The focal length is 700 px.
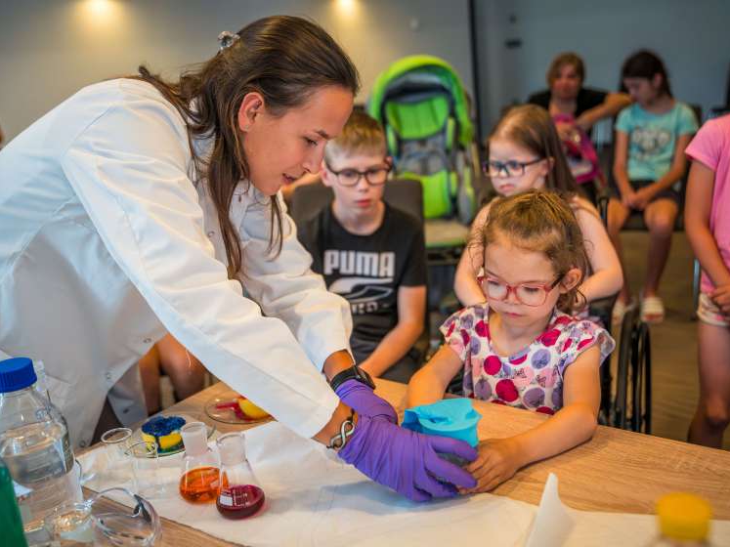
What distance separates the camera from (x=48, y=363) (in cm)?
123

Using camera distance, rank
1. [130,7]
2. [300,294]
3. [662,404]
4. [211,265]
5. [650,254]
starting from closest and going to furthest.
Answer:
[211,265]
[300,294]
[662,404]
[650,254]
[130,7]

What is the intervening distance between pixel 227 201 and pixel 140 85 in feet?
0.79

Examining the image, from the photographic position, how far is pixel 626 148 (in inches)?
150

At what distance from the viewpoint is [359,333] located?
218cm

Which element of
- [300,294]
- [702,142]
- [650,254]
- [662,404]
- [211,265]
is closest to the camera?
[211,265]

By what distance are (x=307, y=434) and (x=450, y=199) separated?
269 cm

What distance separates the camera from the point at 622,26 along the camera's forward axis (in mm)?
6023

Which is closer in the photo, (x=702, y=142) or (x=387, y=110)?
(x=702, y=142)

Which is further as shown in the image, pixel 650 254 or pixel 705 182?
pixel 650 254

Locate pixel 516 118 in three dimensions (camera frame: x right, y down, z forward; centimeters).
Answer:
(45, -46, 209)

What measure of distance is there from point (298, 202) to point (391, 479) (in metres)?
1.58

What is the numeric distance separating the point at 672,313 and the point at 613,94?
1.64 meters

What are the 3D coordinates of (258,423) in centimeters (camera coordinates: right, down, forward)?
(-20, 28, 132)

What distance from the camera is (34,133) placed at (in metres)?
1.15

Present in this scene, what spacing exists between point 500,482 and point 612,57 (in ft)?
19.2

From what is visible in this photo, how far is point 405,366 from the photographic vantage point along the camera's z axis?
6.81 ft

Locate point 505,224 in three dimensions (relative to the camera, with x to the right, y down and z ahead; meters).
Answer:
(0.28, -0.10, 1.39)

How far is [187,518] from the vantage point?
1.02 meters

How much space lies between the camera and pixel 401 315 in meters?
2.15

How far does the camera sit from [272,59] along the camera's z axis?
3.78 feet

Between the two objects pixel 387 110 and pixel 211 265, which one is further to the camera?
pixel 387 110

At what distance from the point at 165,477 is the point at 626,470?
2.39ft
